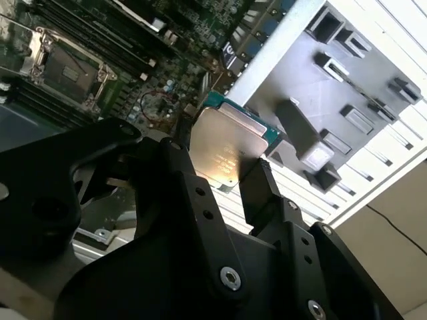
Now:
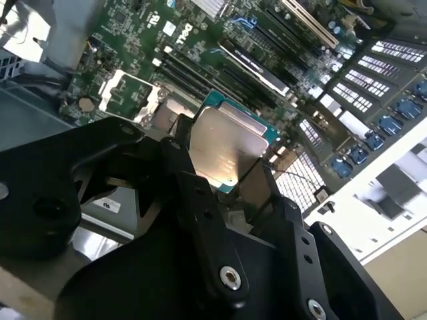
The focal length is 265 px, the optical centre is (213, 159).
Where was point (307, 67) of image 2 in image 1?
[202, 8]
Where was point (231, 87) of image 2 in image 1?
[122, 34]
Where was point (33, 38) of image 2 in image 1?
out of view
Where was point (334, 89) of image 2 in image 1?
[235, 35]
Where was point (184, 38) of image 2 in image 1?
out of view
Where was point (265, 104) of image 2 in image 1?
[164, 54]
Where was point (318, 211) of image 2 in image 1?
hidden
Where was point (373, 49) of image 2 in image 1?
out of view
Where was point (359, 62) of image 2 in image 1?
[255, 0]
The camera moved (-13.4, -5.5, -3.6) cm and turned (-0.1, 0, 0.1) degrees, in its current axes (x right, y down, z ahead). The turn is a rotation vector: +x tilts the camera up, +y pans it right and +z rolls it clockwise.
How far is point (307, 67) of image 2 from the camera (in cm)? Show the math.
Match in image 1: (202, 8)
Lens distortion: small
With the camera's turn undone = (202, 8) rotated by (0.1, 0, -0.1) degrees = (202, 7)
Parallax in x = 202 - 307 = -105 px
Pixels from centre = 202 - 213 = -11 px
Depth = (focal length × move right - pixels from centre × move ahead) / parallax = (265 × (-13.4) - (-11) × (-3.6)) / (-105) = (-3551 - 39.6) / (-105) = -3590.6 / (-105) = 34.2 cm
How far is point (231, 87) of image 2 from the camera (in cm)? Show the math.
Match in image 1: (122, 34)
Lens distortion: small
With the camera's turn undone = (122, 34) rotated by (0.1, 0, -0.1) degrees = (122, 34)
Parallax in x = 122 - 231 = -109 px
Pixels from centre = 122 - 213 = -91 px
Depth = (focal length × move right - pixels from centre × move ahead) / parallax = (265 × (-13.4) - (-91) × (-3.6)) / (-109) = (-3551 - 327.6) / (-109) = -3878.6 / (-109) = 35.6 cm
